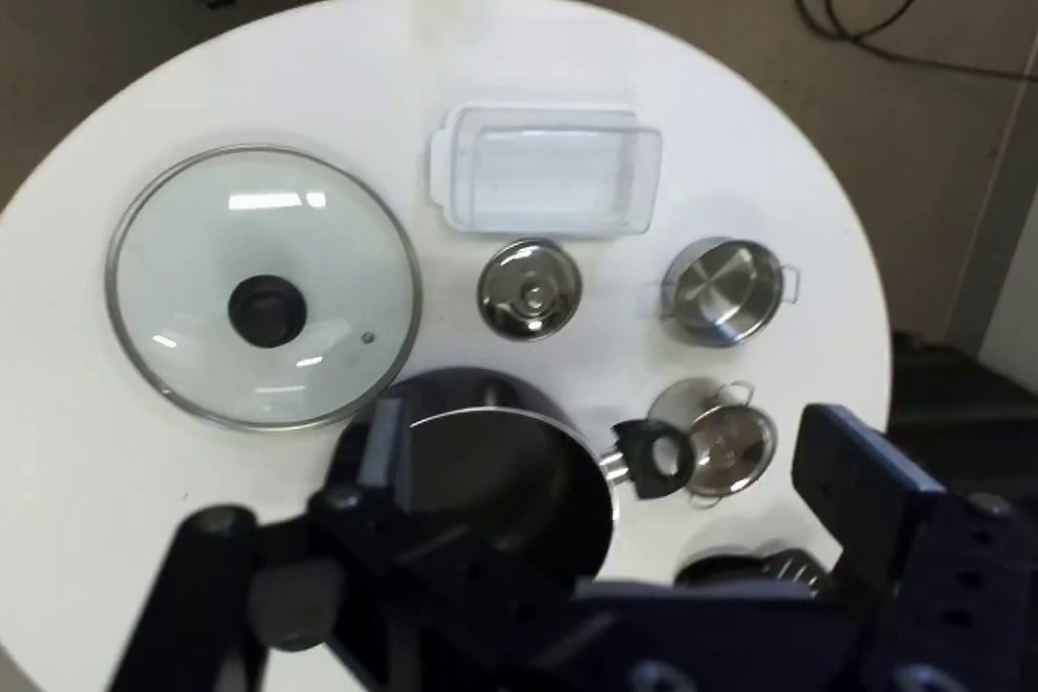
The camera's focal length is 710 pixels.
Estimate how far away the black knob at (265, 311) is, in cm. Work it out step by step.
Real size ≈ 5.6 cm
Edges: (228, 311), (306, 311)
Size in pixels = 306 - 228 = 78 px
Distance from the camera = focal length · real size / size in pixels = 710 · 5.6 / 78 = 51.0 cm
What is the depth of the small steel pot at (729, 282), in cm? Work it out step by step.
Real size ≈ 8.7 cm
Edges: (730, 238), (730, 345)
Size in pixels = 345 - 238 = 107 px
Distance from the camera = focal length · real size / size in pixels = 710 · 8.7 / 107 = 57.7 cm
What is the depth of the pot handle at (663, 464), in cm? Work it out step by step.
Real size ≈ 6.6 cm
Edges: (615, 448), (691, 473)
Size in pixels = √((691 - 615)² + (473 - 448)²) = 80 px
Distance from the camera = focal length · real size / size in pixels = 710 · 6.6 / 80 = 58.6 cm
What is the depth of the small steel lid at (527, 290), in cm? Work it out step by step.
Real size ≈ 8.9 cm
Edges: (492, 327), (566, 252)
Size in pixels = √((566 - 492)² + (327 - 252)²) = 105 px
Distance from the camera = focal length · real size / size in pixels = 710 · 8.9 / 105 = 60.2 cm
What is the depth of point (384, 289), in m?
0.593
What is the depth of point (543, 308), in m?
0.588
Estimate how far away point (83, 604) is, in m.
0.668
